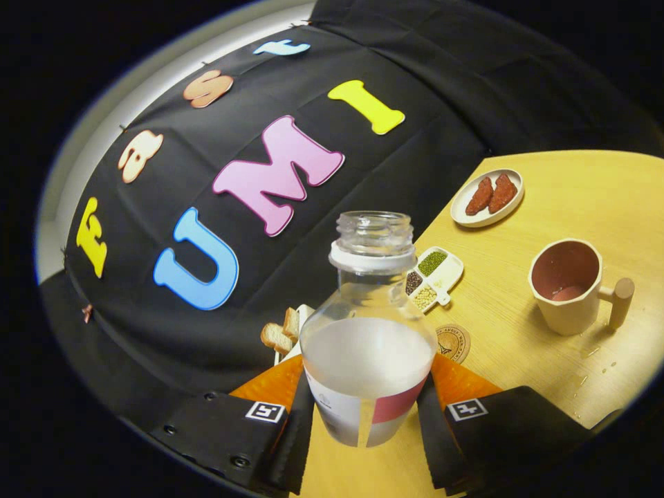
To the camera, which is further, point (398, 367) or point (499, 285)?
point (499, 285)

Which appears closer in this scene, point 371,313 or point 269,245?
point 371,313

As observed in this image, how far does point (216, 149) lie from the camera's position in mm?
614

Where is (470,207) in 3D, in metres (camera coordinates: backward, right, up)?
(-0.467, 0.331, 0.120)

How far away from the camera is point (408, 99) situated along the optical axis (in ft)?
2.206

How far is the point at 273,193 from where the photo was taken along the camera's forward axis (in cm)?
64.3

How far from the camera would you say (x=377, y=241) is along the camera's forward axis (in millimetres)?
68

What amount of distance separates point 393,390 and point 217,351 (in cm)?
80.7

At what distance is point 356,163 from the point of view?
2.182ft

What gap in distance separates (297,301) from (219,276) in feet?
0.859

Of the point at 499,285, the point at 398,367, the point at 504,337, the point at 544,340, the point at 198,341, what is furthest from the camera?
the point at 198,341

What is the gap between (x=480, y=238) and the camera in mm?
403

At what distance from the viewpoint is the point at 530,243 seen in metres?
0.275

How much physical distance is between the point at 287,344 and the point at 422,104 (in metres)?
1.023

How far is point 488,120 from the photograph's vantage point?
2.111ft

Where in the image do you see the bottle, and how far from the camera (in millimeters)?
(366, 346), 69 millimeters

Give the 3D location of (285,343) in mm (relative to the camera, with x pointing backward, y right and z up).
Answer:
(-385, -94, -199)
